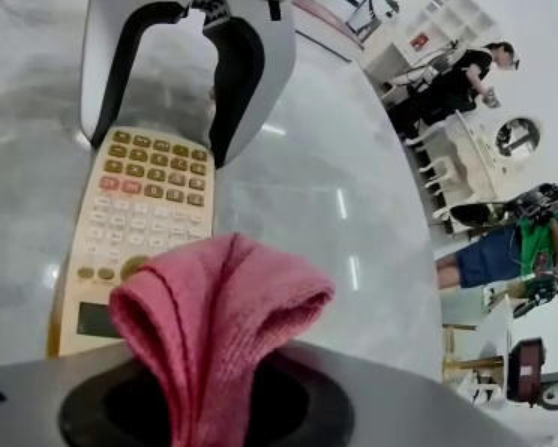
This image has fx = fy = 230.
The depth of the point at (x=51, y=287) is 0.076 m.
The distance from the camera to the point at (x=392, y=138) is 0.403 m.
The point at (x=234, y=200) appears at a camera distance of 0.159 m.
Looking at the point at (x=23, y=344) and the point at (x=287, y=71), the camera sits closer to the point at (x=23, y=344).
